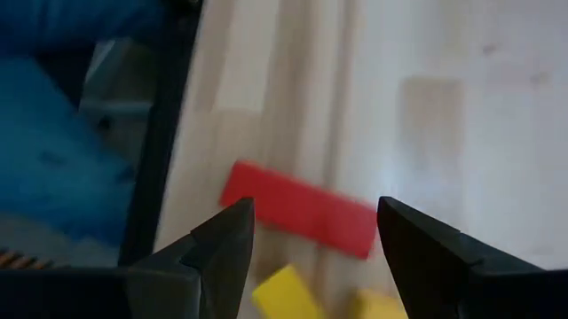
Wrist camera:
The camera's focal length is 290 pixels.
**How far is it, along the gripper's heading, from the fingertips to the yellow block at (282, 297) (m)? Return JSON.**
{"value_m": 0.019}

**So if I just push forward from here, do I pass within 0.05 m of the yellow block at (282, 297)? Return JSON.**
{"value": false}

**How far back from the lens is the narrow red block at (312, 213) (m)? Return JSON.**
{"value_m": 0.159}

